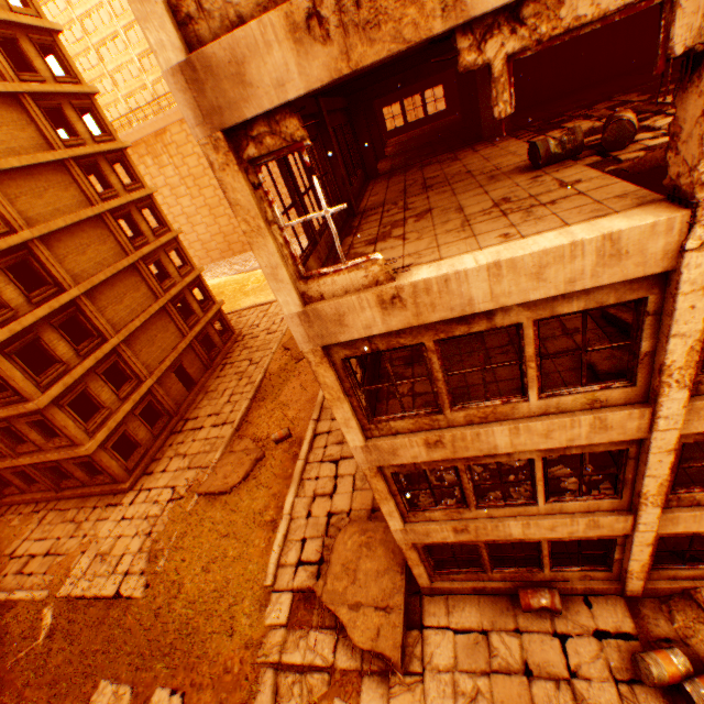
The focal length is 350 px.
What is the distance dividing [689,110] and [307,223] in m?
4.94

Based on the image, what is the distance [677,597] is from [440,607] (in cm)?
556

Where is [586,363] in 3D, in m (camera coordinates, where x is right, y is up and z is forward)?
(4.25, -0.21, 6.37)

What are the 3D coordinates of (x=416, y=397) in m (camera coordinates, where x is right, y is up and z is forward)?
(1.35, -0.95, 7.36)

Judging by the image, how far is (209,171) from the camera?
154ft

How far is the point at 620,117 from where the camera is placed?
6684 mm

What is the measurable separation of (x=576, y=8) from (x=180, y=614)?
17214 mm

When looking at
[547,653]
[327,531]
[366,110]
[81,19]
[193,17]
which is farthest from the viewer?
[81,19]

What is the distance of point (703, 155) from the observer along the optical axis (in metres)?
3.45

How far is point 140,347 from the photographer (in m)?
21.6

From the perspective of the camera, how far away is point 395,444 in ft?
21.7

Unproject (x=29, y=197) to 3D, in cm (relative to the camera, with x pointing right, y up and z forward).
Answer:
(-1582, 757, 1725)

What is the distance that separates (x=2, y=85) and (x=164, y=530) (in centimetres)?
2230

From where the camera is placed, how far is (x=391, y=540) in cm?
1113

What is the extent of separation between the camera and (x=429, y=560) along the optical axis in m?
9.39

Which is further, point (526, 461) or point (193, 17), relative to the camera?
point (526, 461)

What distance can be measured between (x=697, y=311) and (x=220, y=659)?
574 inches

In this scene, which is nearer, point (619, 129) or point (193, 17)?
point (193, 17)

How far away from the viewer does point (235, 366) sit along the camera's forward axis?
26531 mm

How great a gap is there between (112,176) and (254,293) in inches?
691

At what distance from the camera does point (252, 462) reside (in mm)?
16625

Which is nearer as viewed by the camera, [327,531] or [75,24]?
[327,531]

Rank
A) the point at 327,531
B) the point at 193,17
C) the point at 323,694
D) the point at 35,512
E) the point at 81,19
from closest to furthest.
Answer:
1. the point at 193,17
2. the point at 323,694
3. the point at 327,531
4. the point at 35,512
5. the point at 81,19
